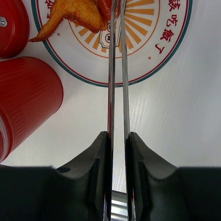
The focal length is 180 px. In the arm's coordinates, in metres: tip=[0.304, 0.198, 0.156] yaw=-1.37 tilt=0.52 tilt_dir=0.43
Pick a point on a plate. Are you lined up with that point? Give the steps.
Plate: at (165, 51)
Spot straight below the gripper: (131, 91)
Error right in the image ≈ 0.045 m
Error up in the image ≈ 0.061 m
Image right, in the arm's axes = (cos(yaw), sin(yaw)) = (cos(-1.37), sin(-1.37)) = (0.199, -0.980)
Image up, in the arm's axes = (-sin(yaw), cos(yaw)) = (0.980, 0.199)
Move = error right · image right + error up · image up = 0.045 · (0.199, -0.980) + 0.061 · (0.980, 0.199) = (0.069, -0.032) m
Goal = tip + move = (0.304, 0.198) + (0.069, -0.032) = (0.373, 0.166) m
Distance to move = √(0.069² + (-0.032)²) = 0.076 m
Lined up (within 0.02 m)? 0.076 ≥ 0.02, so no
